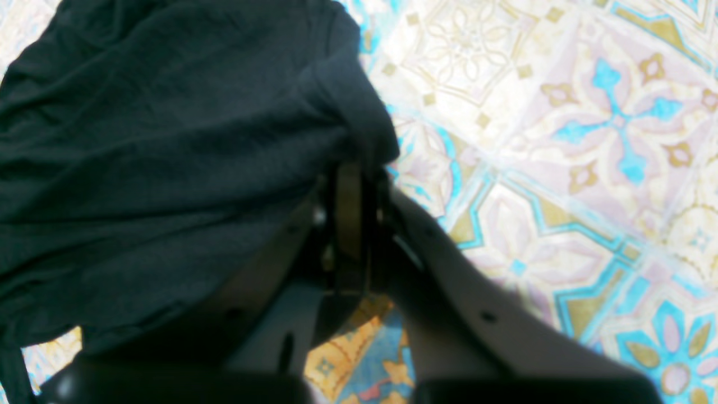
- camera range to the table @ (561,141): 6.4 inches
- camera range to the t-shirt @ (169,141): 7.8 inches
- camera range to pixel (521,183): 6.5 inches
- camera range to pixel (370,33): 7.8 inches
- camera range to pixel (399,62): 7.5 inches
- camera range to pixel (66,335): 9.0 inches
